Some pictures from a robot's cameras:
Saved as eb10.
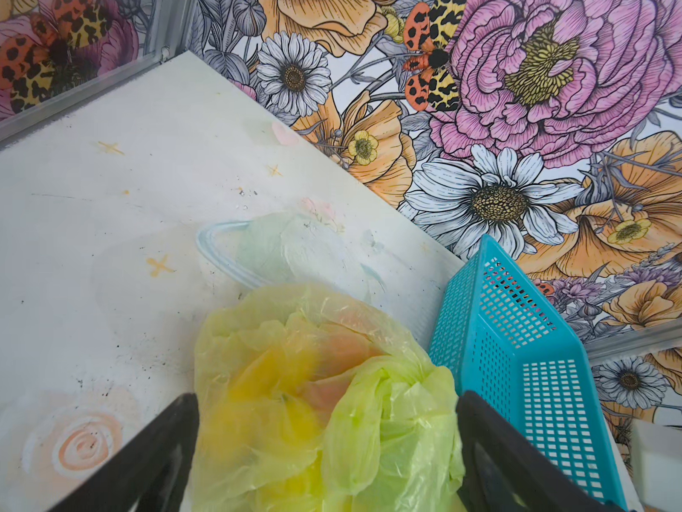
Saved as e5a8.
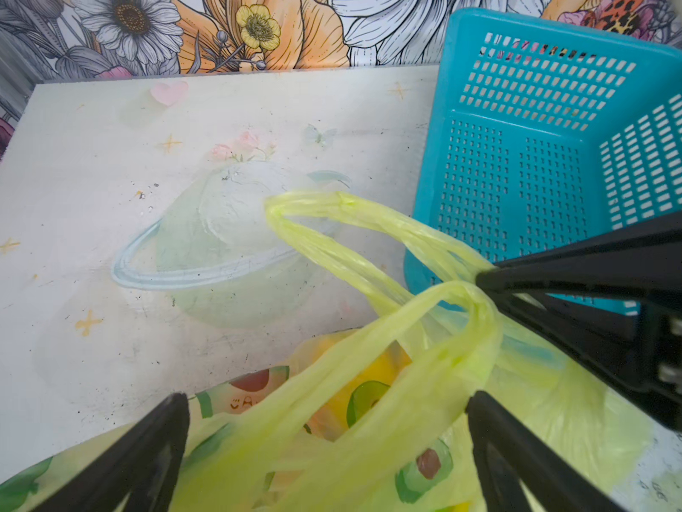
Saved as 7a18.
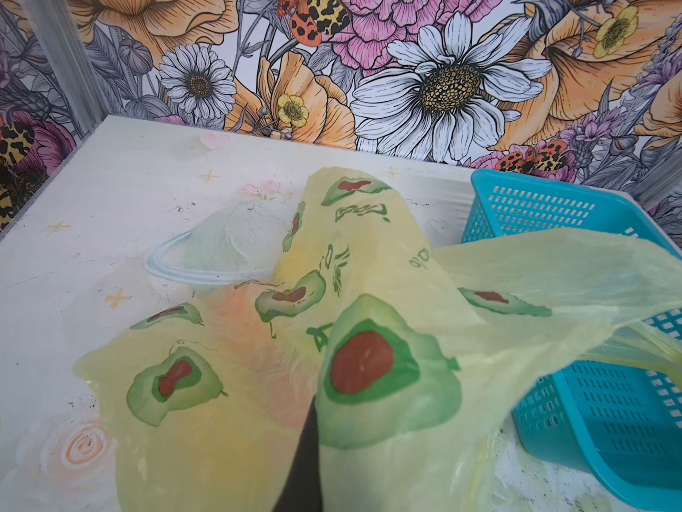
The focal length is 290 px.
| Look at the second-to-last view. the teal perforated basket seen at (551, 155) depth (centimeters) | 38.5 |
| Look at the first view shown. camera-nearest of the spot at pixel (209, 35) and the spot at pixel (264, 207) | spot at pixel (264, 207) |
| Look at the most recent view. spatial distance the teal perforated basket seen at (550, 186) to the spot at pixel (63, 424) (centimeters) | 62.7 |
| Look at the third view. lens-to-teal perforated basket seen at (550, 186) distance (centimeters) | 43.4 |
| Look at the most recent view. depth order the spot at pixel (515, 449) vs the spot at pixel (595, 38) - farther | spot at pixel (595, 38) |
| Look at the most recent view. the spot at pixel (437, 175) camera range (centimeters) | 58.3 |
